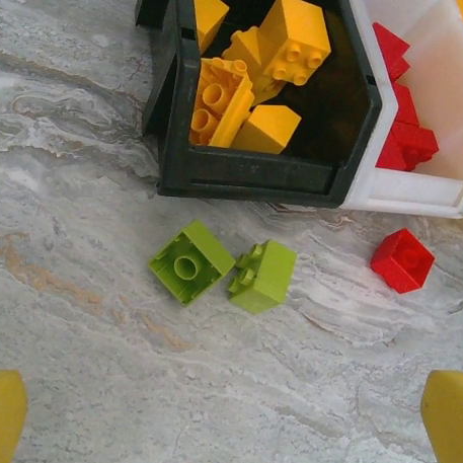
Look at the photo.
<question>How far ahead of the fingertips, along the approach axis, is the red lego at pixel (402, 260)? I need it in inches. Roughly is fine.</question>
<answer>7in in the pointing direction.</answer>
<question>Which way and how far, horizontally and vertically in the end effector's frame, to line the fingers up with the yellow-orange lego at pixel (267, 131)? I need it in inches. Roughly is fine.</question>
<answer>It's 1in right and 1in up in the gripper's frame.</answer>
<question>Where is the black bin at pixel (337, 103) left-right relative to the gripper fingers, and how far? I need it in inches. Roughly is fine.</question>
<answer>Approximately 3in right.</answer>
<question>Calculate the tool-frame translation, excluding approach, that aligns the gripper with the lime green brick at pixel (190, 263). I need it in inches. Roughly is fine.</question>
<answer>The alignment correction needed for the lime green brick at pixel (190, 263) in the end effector's frame is 1in left and 1in down.</answer>
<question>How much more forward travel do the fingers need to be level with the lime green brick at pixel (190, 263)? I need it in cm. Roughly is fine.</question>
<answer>Roughly 11cm.</answer>
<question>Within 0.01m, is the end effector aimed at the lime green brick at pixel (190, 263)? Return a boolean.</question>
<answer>False</answer>
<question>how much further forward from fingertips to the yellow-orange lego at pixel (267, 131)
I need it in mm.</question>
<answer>Roughly 181mm.</answer>
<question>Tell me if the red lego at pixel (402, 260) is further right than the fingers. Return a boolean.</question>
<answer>True</answer>
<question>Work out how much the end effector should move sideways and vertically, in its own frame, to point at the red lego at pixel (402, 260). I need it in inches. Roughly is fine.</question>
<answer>The in-plane displacement from the gripper axis to the red lego at pixel (402, 260) amounts to 5in right and 2in down.</answer>
